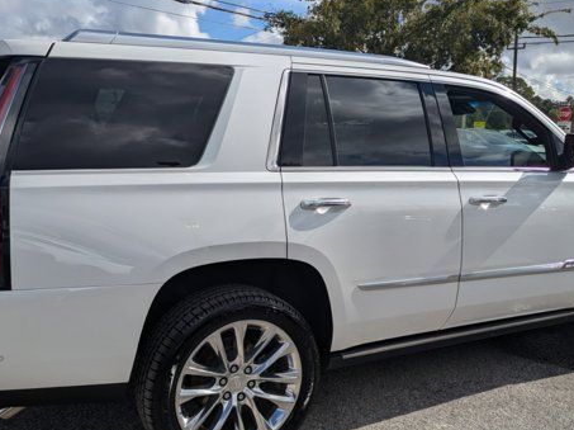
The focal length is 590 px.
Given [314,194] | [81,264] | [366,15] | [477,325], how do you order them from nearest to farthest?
[81,264]
[314,194]
[477,325]
[366,15]

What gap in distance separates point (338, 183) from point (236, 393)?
108cm

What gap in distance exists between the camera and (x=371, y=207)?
2878mm

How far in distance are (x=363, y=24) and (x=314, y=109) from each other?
19.3m

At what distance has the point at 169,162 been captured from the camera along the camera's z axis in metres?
2.55

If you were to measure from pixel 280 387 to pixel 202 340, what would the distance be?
51 centimetres

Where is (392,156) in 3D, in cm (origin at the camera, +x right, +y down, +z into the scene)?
(55, -30, 308)

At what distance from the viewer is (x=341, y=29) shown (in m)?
21.1

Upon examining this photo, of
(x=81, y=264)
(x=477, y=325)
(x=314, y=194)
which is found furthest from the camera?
(x=477, y=325)

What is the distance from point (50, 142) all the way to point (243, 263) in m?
0.96

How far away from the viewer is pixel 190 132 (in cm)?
263

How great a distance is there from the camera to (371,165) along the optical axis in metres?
2.99

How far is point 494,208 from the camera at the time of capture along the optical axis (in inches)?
128

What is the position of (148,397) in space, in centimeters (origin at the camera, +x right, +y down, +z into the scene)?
(-57, 75, 246)

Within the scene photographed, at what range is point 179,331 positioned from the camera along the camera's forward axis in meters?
2.46

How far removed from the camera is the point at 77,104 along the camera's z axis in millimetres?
2434

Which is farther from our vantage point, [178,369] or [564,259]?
[564,259]

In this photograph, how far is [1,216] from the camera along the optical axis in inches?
88.8

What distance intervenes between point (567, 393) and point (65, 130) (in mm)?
3081

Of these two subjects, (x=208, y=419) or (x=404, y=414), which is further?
(x=404, y=414)

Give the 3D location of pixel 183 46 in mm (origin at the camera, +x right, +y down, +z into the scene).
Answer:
(-476, -773, 2733)

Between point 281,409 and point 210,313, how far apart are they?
63 cm
